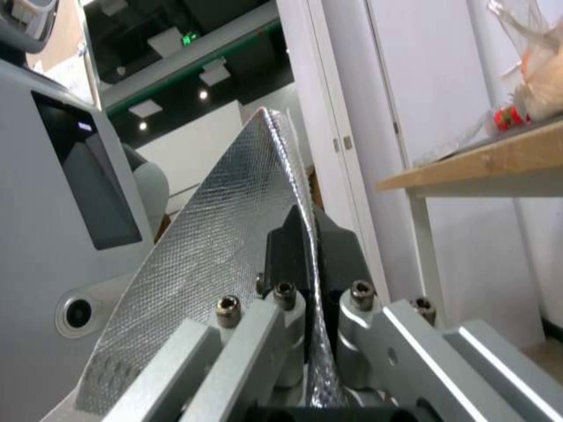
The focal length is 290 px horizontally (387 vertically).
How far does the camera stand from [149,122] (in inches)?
197.38

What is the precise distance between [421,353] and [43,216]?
1.008 feet

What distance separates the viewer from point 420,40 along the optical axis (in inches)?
49.27

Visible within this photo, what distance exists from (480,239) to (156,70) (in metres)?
3.97

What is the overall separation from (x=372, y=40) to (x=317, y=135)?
0.41 m

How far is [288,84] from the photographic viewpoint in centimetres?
509.4

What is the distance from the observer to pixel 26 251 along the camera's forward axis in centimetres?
23.0

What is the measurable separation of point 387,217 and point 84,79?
138.1 centimetres

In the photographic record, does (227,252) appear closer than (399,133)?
Yes

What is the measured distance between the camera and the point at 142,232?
1.220 feet

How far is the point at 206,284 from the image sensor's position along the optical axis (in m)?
0.15

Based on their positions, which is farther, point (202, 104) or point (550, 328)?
point (202, 104)

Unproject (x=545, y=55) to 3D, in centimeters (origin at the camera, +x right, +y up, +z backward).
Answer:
(23.1, 10.4, -24.7)

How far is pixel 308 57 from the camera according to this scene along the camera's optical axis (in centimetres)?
124.5

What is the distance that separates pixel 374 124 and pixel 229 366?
1.35m

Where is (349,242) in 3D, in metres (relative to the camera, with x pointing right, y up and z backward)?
(0.027, -0.009, -0.114)

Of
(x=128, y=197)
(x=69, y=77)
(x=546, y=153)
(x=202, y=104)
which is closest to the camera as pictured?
(x=546, y=153)

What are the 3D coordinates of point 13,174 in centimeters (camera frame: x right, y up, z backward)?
(-22.4, 2.4, -23.6)

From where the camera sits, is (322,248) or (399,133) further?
(399,133)

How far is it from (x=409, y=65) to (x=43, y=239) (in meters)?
1.38

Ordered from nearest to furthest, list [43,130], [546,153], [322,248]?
[322,248] < [546,153] < [43,130]

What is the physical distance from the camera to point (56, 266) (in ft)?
0.82

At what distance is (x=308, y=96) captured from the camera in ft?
4.67
